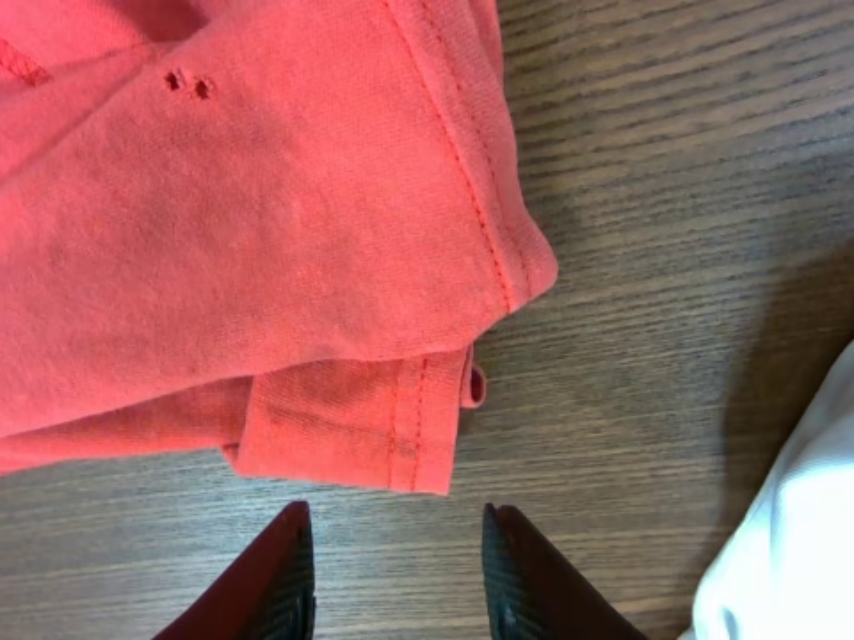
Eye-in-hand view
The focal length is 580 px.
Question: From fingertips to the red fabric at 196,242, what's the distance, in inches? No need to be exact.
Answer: roughly 3 in

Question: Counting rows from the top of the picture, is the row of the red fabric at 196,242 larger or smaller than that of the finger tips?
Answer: smaller

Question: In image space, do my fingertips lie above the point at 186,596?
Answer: yes

